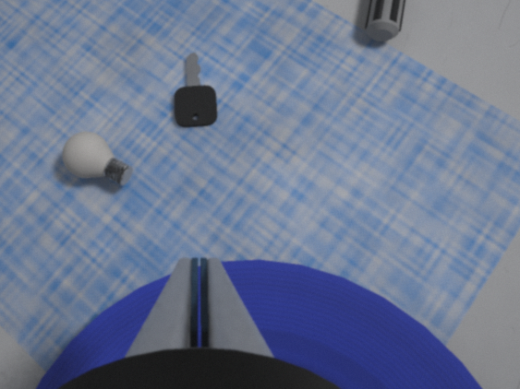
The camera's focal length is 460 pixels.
I wonder which is closer to the gripper fingertips, the bulb @ (93, 159) or the key @ (195, 99).
Answer:
the bulb
Is pixel (494, 218) at a distance of less than 20 in from the tips of the gripper fingers?
Answer:
yep
To point my fingers straight at pixel (482, 67), up or down in my image?
Answer:
up
Could you work out how far sideways the hand needs to shift to line up with pixel (482, 67)? Answer in inches.
Answer:
6.5 in right
